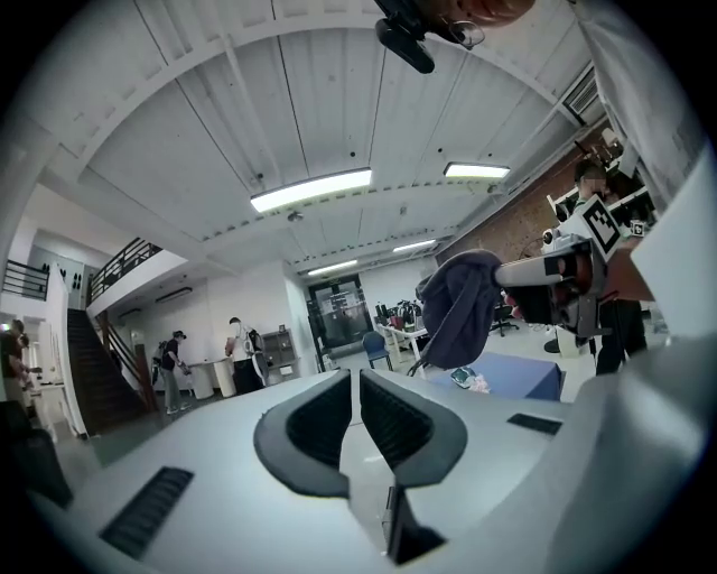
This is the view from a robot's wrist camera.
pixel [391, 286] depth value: 4.9 meters.
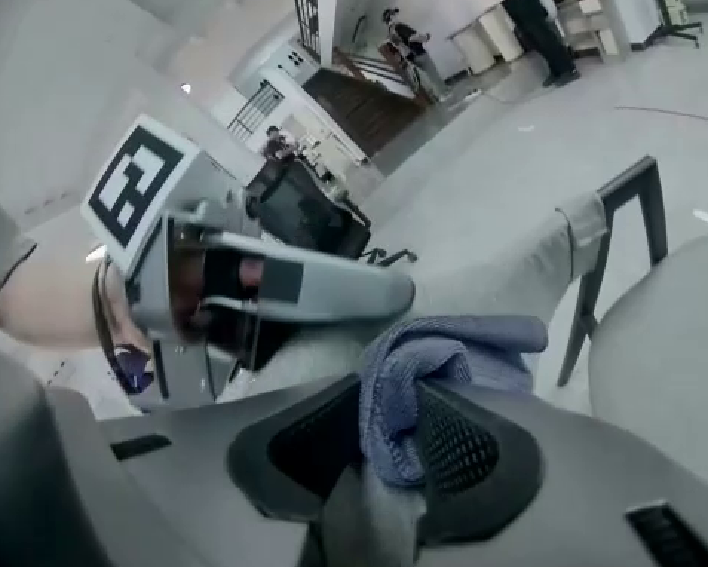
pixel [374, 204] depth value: 2.2 meters.
